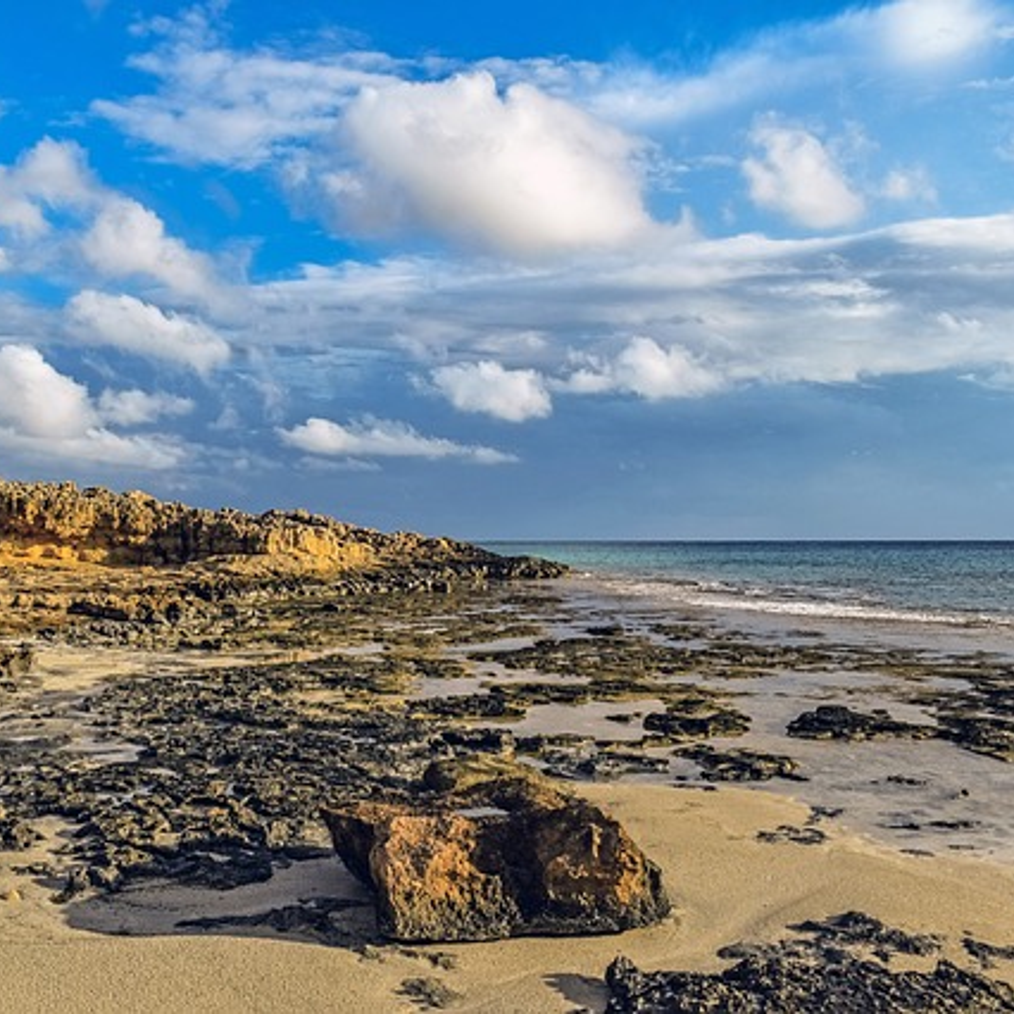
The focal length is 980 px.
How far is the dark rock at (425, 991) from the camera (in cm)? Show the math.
Endpoints: (399, 993), (458, 995)
Real size ≈ 36.8 cm
Apparent size = √((458 − 399)² + (995 − 993)²) = 59 px
Distance from the camera = focal length × real size / apparent size = 980 × 36.8 / 59 = 611.3 cm
